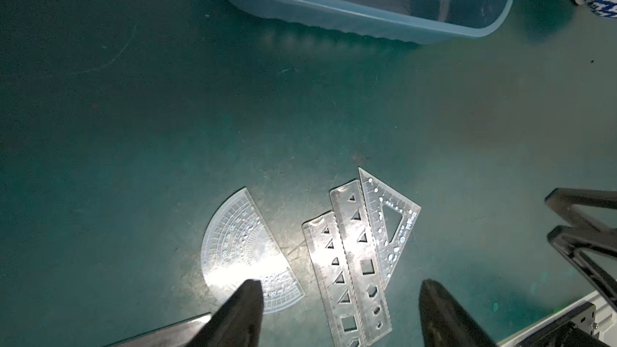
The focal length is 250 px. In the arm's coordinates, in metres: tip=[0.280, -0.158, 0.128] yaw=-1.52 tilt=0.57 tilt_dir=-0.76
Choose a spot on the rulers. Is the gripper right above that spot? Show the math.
Rulers: at (352, 259)
Where the gripper would land: (281, 210)
Error right in the image ≈ 0.064 m
Error up in the image ≈ -0.052 m
Image right, in the arm's axes = (cos(yaw), sin(yaw)) = (cos(-1.52), sin(-1.52)) = (0.051, -0.999)
Image up, in the arm's axes = (-sin(yaw), cos(yaw)) = (0.999, 0.051)
Move = error right * image right + error up * image up = 0.064 * (0.051, -0.999) + (-0.052) * (0.999, 0.051) = (-0.049, -0.067) m
Goal = tip + move = (0.280, -0.158) + (-0.049, -0.067) = (0.231, -0.225) m
Length of the move = sqrt((-0.049)^2 + (-0.067)^2) = 0.083 m
Lined up (within 0.02 m)? 0.083 >= 0.02, so no
